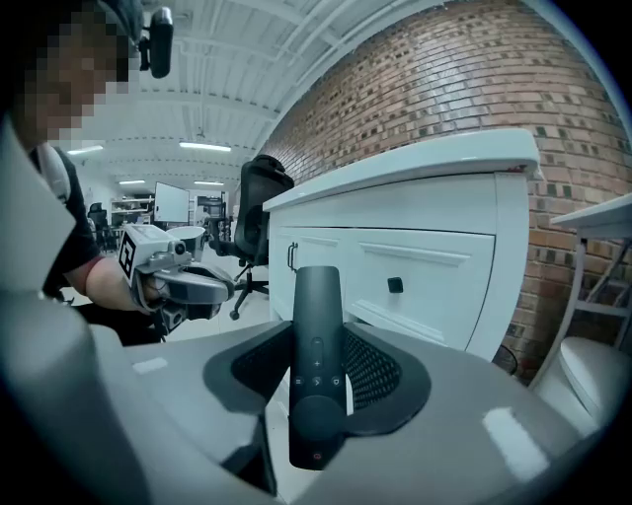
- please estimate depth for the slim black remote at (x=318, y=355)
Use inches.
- The slim black remote at (x=318, y=355) has a depth from the camera of 3.5 inches.
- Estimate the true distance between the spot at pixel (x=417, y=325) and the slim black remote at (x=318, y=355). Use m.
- The spot at pixel (x=417, y=325) and the slim black remote at (x=318, y=355) are 0.242 meters apart.
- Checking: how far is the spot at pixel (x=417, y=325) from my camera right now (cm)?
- The camera is separated from the spot at pixel (x=417, y=325) by 22.9 centimeters.
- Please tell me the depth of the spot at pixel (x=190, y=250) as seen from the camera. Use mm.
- Looking through the camera, the spot at pixel (x=190, y=250) is about 1643 millimeters away.
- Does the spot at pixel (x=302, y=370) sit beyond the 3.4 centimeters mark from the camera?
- yes
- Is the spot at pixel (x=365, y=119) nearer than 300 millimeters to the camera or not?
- no
